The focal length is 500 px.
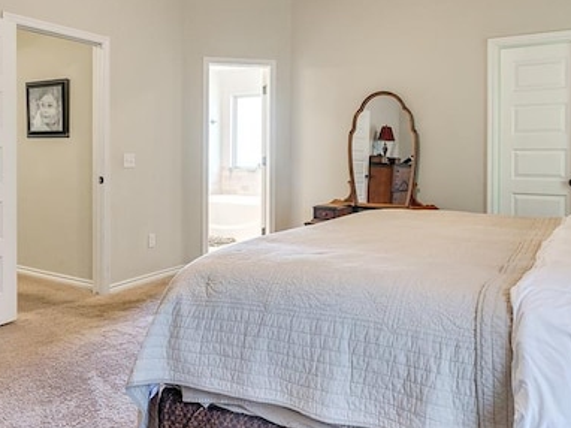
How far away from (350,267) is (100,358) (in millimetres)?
1989

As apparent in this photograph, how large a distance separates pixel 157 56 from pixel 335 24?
1650 millimetres

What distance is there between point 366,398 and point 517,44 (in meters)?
3.40

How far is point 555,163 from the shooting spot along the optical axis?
12.0 ft

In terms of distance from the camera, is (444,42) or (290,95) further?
(290,95)

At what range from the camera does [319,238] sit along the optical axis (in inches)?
77.8

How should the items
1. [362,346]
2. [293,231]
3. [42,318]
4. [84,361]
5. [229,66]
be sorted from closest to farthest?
[362,346] < [293,231] < [84,361] < [42,318] < [229,66]

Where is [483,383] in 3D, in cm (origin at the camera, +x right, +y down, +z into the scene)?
(43, 36, 110)

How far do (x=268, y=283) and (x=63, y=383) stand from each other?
5.44 ft

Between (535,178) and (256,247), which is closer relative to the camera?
(256,247)

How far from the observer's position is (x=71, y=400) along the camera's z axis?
242cm

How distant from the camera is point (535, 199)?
378 centimetres

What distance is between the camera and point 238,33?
466 cm

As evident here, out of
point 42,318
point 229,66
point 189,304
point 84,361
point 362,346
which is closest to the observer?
point 362,346

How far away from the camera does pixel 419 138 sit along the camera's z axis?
418 centimetres

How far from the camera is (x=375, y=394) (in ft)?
4.04

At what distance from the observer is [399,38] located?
13.7ft

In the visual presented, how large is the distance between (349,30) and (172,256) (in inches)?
104

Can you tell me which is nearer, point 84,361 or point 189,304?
point 189,304

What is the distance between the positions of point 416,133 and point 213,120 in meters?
4.35

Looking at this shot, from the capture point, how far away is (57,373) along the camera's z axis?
2710 millimetres

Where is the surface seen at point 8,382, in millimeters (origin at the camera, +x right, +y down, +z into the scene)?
(-1355, 810, 2612)

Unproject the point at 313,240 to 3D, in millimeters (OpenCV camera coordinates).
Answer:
(108, 94, 1933)
